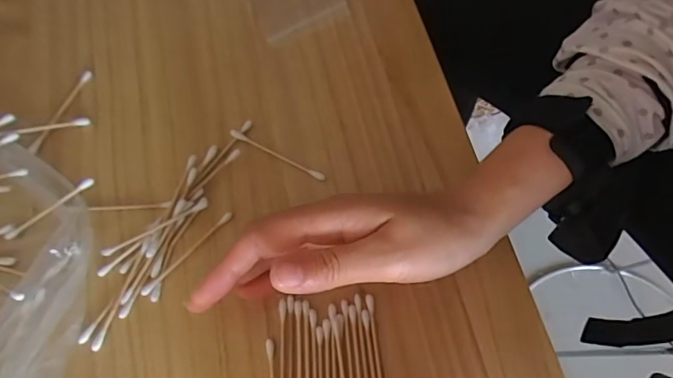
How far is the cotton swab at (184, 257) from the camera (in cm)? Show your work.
Edges: (141, 294), (232, 213)
Real size ≈ 7.6 cm
Size in the image = √((232 - 141)² + (294 - 213)²) = 122 px
Focal length ≈ 470 px
Depth = focal length · real size / size in the image = 470 · 7.6 / 122 = 29.3 cm
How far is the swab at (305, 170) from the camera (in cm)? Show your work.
Edges: (230, 131), (325, 179)
Real size ≈ 7.2 cm
Size in the image = √((325 - 230)² + (179 - 131)²) = 106 px
Depth = focal length · real size / size in the image = 470 · 7.2 / 106 = 31.9 cm
